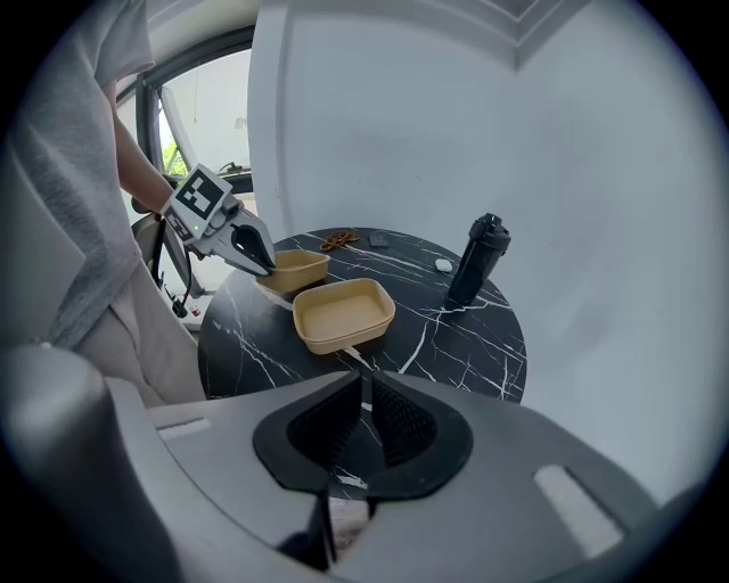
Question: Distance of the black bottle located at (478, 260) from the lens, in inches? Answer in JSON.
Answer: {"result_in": 12.9}

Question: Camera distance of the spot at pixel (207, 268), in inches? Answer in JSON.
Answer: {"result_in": 41.5}

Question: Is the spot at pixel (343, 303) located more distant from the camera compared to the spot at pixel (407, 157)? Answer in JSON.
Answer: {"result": false}

